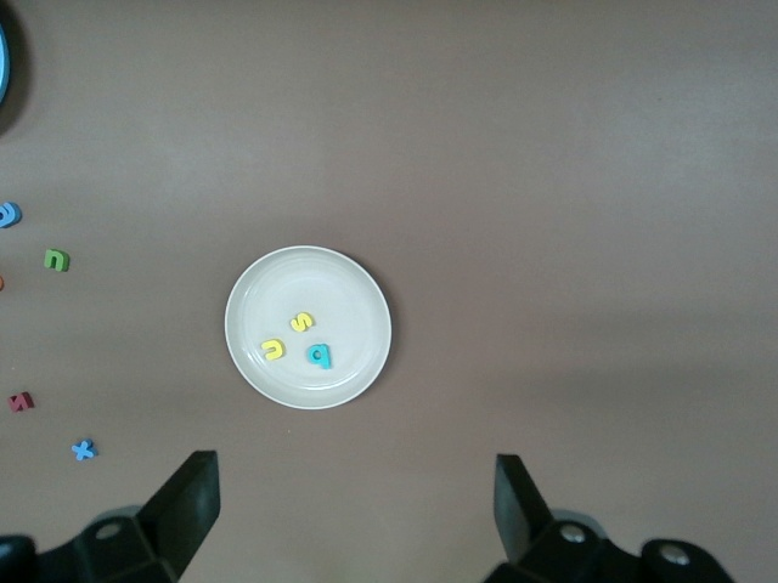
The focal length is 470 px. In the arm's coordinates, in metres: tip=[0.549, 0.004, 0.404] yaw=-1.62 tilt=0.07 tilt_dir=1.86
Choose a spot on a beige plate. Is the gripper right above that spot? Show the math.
Beige plate: at (359, 292)
Going straight down, the gripper lands at: (401, 296)
Error right in the picture ~ -0.050 m
Error up in the picture ~ 0.007 m
Picture right, in the arm's axes = (cos(yaw), sin(yaw)) = (cos(-1.62), sin(-1.62)) = (-0.049, -0.999)
Picture up, in the arm's axes = (-sin(yaw), cos(yaw)) = (0.999, -0.049)
Move = error right * picture right + error up * picture up = -0.050 * (-0.049, -0.999) + 0.007 * (0.999, -0.049) = (0.009, 0.050) m
Target = tip + move = (0.549, 0.004) + (0.009, 0.050) = (0.558, 0.054) m
Length of the move = sqrt(0.009**2 + 0.050**2) = 0.051 m
Lined up (within 0.02 m)? 0.051 >= 0.02, so no
